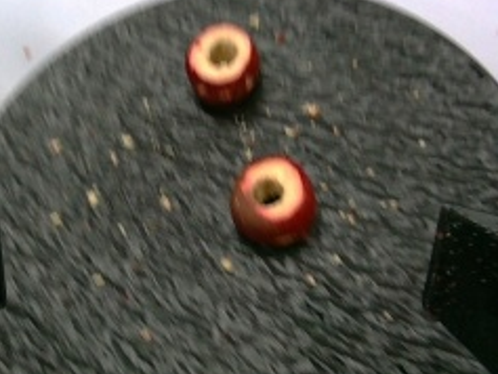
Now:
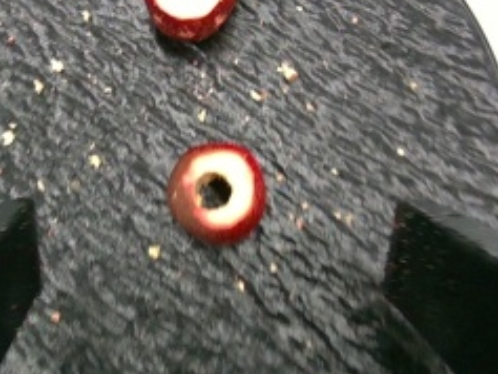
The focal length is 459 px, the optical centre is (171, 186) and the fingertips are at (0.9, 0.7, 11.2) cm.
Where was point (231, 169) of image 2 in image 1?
[280, 171]
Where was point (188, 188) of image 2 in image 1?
[246, 193]
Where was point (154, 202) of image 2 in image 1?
[220, 226]
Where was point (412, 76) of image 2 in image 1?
[413, 90]
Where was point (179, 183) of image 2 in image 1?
[239, 191]
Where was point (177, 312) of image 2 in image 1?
[255, 315]
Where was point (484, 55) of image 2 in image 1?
[467, 61]
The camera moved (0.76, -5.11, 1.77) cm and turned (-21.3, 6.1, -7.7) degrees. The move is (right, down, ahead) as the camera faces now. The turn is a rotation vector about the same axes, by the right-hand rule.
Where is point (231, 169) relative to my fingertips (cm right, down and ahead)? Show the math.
In image 1: (280, 171)
Lens distortion: small
Corrected for the turn = (280, 171) rotated by (21.3, -6.1, 7.7) degrees = (249, 5)
Disparity in y = 5 - 169 = -164 px
Pixels from centre = 5 - 186 = -181 px
Depth = (focal length · move down - pixels from centre · move ahead) / disparity = (459 · (-5.11) - (-181) · 1.77) / (-164) = (-2345.49 - (-320.37)) / (-164) = -2025.12 / (-164) = 12.3 cm
Right of the camera = (x - centre x) · depth / focal length = (231 - 171) · 12.3 / 459 = 1.6 cm
Down from the camera = (y - centre y) · depth / focal length = (169 - 186) · 12.3 / 459 = -0.5 cm
From the fingertips = (right, down, depth) - fingertips = (1.6, -0.5, 12.3) - (0.9, 0.7, 11.2) = (0.7, -1.2, 1.1) cm
Would the fingertips close on that exact spot? maybe
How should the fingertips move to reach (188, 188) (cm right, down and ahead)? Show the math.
In image 1: (246, 193)
Lens distortion: small
Corrected for the turn = (246, 193) rotated by (21.3, -6.1, 7.7) degrees = (209, 24)
Disparity in y = 24 - 188 = -164 px
Pixels from centre = 24 - 186 = -162 px
Depth = (focal length · move down - pixels from centre · move ahead) / disparity = (459 · (-5.11) - (-162) · 1.77) / (-164) = (-2345.49 - (-286.74)) / (-164) = -2058.75 / (-164) = 12.6 cm
Right of the camera = (x - centre x) · depth / focal length = (188 - 171) · 12.6 / 459 = 0.5 cm
Down from the camera = (y - centre y) · depth / focal length = (188 - 186) · 12.6 / 459 = 0.1 cm
From the fingertips = (right, down, depth) - fingertips = (0.5, 0.1, 12.6) - (0.9, 0.7, 11.2) = (-0.4, -0.6, 1.4) cm
Would the fingertips close on that exact spot? maybe
